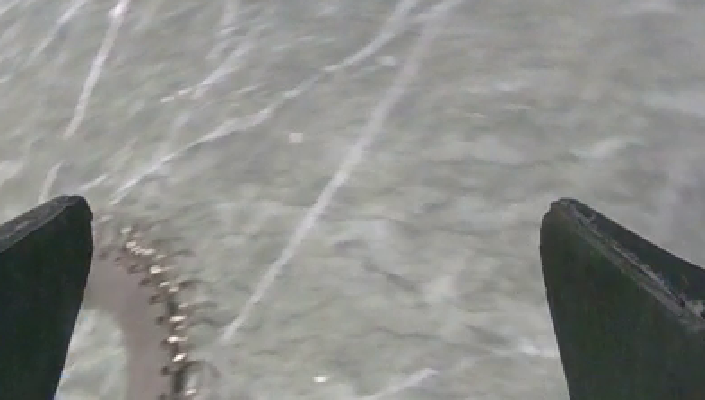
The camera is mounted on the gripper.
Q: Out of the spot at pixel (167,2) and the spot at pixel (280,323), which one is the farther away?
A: spot at pixel (167,2)
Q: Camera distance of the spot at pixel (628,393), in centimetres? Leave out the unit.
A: 10.8
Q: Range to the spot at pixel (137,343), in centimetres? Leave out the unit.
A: 35.9
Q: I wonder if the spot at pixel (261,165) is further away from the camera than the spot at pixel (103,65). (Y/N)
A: N
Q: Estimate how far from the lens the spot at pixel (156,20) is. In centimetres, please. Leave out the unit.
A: 43.7
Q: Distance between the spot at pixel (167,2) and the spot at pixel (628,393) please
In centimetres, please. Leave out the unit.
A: 38.5
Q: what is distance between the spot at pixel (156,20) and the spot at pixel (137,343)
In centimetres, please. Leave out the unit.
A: 18.4
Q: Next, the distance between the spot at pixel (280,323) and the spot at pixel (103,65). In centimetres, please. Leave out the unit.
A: 21.3
